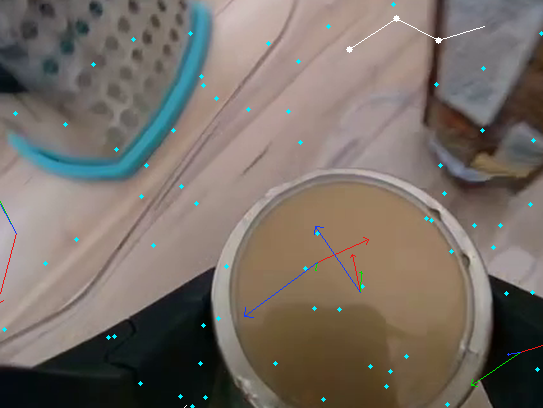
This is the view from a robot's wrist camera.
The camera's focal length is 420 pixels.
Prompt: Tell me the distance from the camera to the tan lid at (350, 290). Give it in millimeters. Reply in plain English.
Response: Seen from the camera, the tan lid at (350, 290) lies at a depth of 84 mm.

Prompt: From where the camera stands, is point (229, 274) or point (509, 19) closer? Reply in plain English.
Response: From the camera's viewpoint, the closer of point (229, 274) and point (509, 19) is point (229, 274).

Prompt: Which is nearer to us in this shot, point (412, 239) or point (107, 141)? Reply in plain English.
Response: Of point (107, 141) and point (412, 239), the one nearer the lens is point (412, 239).

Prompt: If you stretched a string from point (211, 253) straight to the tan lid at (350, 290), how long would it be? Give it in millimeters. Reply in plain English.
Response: The estimated distance from the tan lid at (350, 290) to point (211, 253) is 166 mm.

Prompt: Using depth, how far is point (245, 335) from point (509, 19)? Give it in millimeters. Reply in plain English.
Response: Point (245, 335) and point (509, 19) sit about 125 mm from each other.

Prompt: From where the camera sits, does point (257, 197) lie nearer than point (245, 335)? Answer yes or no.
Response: no

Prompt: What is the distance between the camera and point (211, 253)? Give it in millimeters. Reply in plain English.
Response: The camera sees point (211, 253) at a depth of 242 mm.

